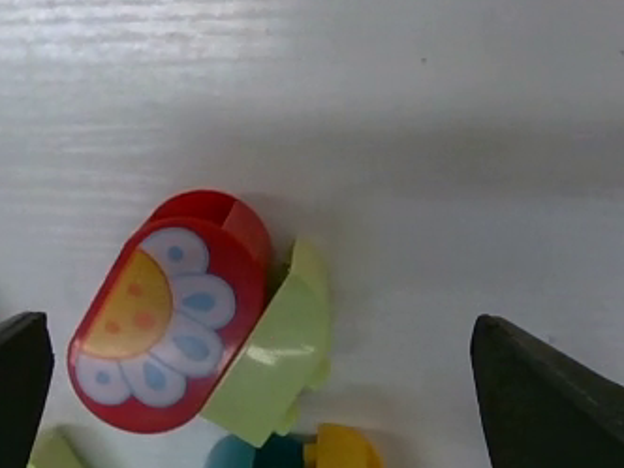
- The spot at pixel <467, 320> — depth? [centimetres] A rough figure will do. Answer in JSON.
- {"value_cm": 22}
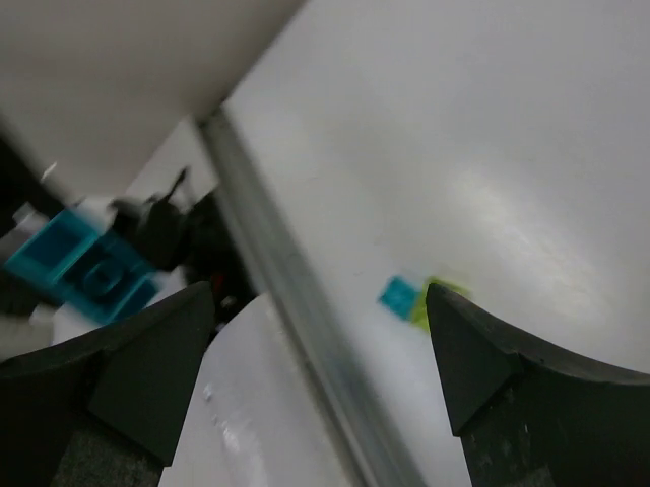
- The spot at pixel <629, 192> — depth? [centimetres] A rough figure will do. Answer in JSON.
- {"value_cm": 29}
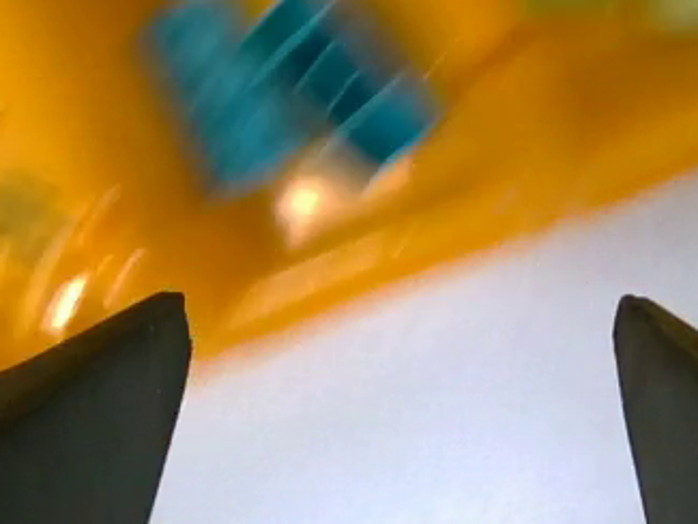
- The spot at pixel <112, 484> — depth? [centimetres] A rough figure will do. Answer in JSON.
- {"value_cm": 12}
